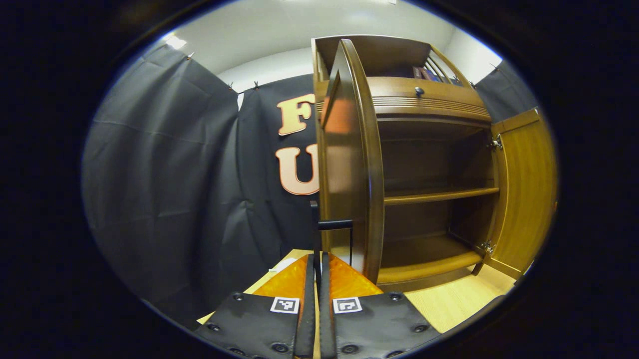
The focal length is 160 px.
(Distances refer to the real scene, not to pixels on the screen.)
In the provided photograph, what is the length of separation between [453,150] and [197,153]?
1261 mm

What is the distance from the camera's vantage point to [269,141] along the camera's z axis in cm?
98.1

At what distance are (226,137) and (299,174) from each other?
56.4 cm

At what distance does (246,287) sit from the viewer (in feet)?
2.339

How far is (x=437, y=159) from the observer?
0.593 m

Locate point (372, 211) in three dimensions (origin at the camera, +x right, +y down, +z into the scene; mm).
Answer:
(38, 24, 108)

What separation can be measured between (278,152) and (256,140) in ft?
0.692

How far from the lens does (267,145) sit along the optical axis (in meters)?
0.986

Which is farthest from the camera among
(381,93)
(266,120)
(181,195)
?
(266,120)

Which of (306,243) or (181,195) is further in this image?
(306,243)

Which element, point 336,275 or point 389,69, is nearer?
point 336,275

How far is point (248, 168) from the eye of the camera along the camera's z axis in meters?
0.969

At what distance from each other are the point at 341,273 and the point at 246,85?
5.456 ft

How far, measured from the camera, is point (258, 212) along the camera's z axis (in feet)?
3.182

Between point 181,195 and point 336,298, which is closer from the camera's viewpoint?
point 336,298

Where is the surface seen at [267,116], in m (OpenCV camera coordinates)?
(-0.355, -0.517, 0.982)

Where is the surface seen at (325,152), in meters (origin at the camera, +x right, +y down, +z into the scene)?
(0.016, -0.076, 0.361)

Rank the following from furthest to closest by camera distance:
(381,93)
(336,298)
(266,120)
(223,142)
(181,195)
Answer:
(266,120) → (223,142) → (181,195) → (381,93) → (336,298)

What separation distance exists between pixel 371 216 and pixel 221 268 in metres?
0.962

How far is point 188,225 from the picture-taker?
0.537 meters

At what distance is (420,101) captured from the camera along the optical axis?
31.1 centimetres

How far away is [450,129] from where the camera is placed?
0.360 metres

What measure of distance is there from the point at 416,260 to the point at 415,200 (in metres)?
0.335
